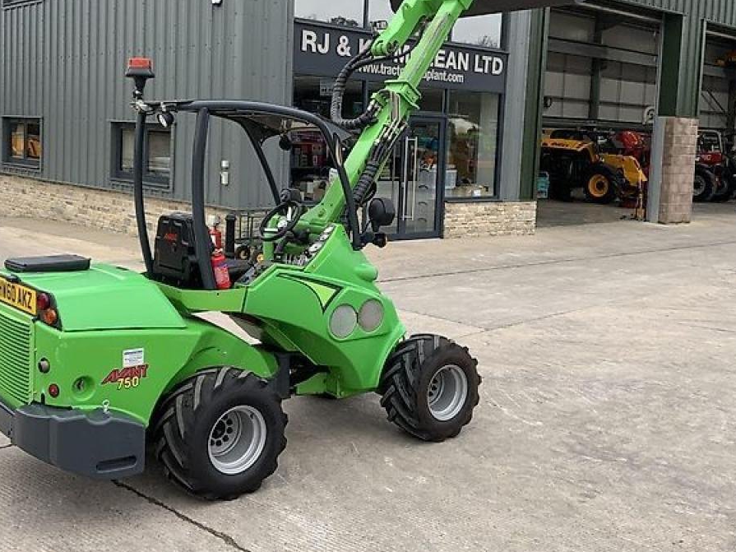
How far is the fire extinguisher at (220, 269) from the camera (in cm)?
428.9
